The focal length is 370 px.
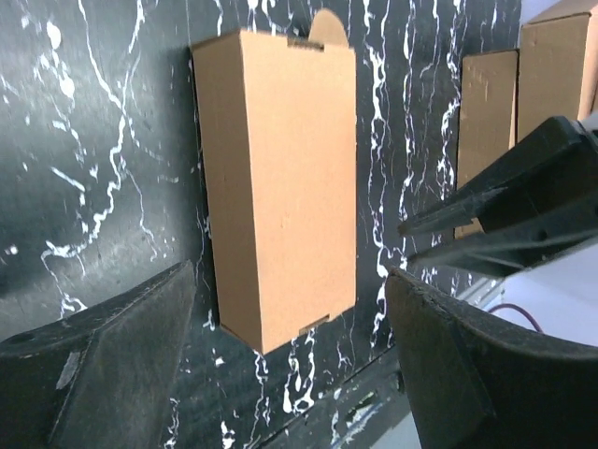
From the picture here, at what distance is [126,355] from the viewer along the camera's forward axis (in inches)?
3.52

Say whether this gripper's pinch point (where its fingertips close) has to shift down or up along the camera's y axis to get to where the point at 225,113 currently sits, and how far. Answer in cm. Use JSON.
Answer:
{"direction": "up", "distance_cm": 8.1}

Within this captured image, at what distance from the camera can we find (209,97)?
0.678ft

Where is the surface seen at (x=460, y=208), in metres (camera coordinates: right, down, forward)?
(0.117, -0.013, 0.254)

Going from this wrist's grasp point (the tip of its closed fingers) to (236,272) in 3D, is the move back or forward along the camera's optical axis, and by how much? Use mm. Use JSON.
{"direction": "forward", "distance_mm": 75}

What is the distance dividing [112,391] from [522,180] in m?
0.261

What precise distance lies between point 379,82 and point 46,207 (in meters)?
0.294

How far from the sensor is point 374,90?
342mm

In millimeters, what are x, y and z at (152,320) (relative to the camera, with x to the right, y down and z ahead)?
(-41, 27, 106)

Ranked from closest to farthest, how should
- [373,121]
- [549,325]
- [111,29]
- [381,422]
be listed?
[111,29]
[373,121]
[381,422]
[549,325]

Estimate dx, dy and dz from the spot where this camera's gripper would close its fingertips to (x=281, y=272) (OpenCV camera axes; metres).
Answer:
(-0.005, 0.009, 0.072)

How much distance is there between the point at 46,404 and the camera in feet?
0.200

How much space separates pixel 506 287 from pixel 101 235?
0.769 metres

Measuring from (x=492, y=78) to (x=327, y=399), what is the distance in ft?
1.380

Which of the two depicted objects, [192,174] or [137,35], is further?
[192,174]

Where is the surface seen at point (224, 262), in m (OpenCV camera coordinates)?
(-0.043, 0.022, 0.233)

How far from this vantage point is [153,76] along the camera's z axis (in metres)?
0.201

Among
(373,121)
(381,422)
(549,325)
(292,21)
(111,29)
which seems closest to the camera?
(111,29)

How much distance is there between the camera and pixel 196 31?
0.703 feet

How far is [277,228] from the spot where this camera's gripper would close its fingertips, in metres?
0.066

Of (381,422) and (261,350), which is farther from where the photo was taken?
(381,422)

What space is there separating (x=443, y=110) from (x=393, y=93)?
0.114m

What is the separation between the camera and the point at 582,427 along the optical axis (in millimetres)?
52

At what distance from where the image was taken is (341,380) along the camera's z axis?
15.09 inches

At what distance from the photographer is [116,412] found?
0.084 meters

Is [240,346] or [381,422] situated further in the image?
[381,422]

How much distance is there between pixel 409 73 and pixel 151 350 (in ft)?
1.230
